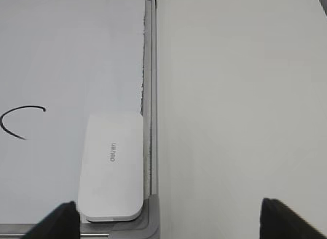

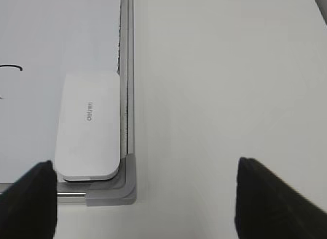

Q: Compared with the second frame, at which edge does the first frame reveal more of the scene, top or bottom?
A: Top.
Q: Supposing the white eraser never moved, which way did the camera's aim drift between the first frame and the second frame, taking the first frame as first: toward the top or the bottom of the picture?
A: The bottom.
